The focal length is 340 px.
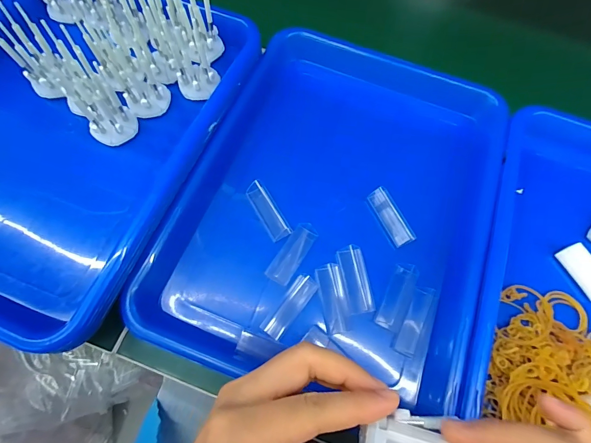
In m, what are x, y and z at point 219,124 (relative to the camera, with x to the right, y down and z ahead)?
(-0.068, -0.087, 0.305)

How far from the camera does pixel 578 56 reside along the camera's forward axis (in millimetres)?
1122

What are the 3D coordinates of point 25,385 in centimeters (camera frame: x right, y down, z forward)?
(-50.3, 30.6, 62.9)

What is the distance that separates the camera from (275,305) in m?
0.269

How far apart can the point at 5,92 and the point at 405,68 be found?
39.5cm

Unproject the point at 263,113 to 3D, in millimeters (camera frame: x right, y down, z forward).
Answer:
(-32, -108, 338)

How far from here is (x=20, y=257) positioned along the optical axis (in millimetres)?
254

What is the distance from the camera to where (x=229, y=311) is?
27.0 cm

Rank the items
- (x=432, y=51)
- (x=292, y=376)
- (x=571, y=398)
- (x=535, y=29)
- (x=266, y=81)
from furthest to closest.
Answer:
(x=432, y=51)
(x=535, y=29)
(x=266, y=81)
(x=571, y=398)
(x=292, y=376)

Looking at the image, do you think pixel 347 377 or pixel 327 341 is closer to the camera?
pixel 347 377

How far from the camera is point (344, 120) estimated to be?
0.362 meters

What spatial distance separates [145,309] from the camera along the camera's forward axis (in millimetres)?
252

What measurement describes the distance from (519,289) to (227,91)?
11.93 inches

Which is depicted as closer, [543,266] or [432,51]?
[543,266]

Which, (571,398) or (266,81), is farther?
(266,81)

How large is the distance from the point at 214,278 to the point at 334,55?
260mm

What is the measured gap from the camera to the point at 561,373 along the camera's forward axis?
244 mm

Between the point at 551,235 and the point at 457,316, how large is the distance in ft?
0.426

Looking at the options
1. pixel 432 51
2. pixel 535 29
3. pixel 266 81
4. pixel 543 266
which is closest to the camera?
pixel 543 266

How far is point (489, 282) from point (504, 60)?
1.351 metres

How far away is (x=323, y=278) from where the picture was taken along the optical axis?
276 mm

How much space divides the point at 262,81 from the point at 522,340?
32.0 centimetres

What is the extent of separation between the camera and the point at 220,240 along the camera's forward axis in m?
0.295
